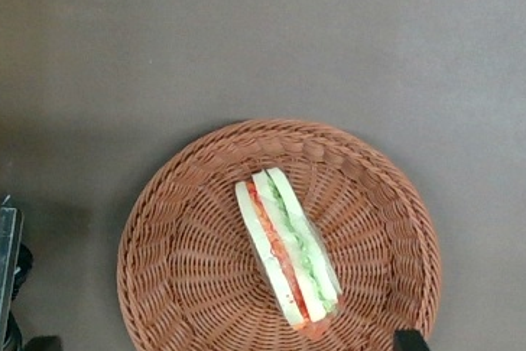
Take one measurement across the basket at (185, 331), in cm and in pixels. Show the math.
Physical span ≈ 28.9 cm
Edge pixels: (117, 275), (440, 275)
Span in pixels = 440 - 117 = 323 px
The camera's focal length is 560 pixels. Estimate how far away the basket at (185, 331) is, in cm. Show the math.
Depth = focal length × physical span / span in pixels = 560 × 28.9 / 323 = 50.1 cm
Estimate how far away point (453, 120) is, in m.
0.547
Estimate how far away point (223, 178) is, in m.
0.532
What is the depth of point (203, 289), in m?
0.545
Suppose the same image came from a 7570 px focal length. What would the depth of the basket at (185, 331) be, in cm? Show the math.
Depth = focal length × physical span / span in pixels = 7570 × 28.9 / 323 = 677.3 cm
